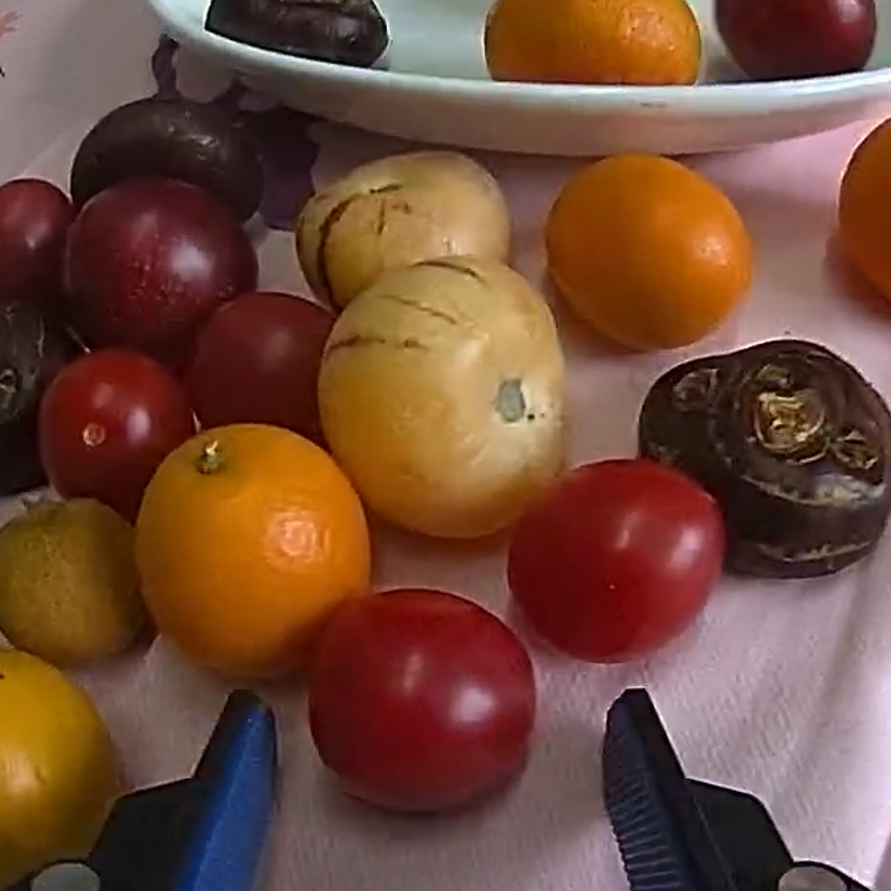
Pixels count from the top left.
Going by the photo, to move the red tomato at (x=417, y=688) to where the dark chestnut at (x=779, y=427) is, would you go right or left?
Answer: Right
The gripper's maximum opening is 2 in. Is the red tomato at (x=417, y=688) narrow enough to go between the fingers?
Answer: Yes
